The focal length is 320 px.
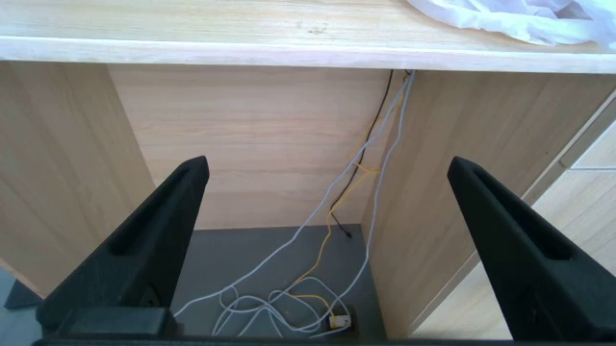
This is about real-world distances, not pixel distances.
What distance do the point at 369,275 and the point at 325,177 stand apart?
389mm

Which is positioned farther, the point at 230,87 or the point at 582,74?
the point at 230,87

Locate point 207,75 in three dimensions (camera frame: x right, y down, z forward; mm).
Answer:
(-231, -256, 732)

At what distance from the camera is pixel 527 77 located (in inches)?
17.63

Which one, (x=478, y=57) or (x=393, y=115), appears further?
(x=393, y=115)

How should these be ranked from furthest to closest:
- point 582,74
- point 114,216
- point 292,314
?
1. point 292,314
2. point 114,216
3. point 582,74

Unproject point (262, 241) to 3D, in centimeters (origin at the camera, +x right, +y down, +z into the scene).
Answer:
(-16.1, 21.3, 116.3)

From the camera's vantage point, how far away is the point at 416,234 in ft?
2.604

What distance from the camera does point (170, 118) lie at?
0.809 metres

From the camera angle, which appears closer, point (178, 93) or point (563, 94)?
point (563, 94)

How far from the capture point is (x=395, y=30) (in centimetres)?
27.8

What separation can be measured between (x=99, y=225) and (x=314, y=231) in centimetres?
71.7

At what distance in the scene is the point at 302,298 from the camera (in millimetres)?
1052

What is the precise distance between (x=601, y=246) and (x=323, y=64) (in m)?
0.704

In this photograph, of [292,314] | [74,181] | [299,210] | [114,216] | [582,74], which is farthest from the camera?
[299,210]

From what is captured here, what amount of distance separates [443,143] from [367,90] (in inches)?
9.80

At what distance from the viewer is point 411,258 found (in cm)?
82.2

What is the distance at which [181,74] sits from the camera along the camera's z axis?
0.722 m

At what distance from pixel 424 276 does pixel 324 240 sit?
0.469 meters

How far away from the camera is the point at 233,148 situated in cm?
90.3

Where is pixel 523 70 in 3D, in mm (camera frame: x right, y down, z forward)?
(207, -109, 294)

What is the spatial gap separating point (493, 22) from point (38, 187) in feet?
2.157

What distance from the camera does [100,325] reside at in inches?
2.50
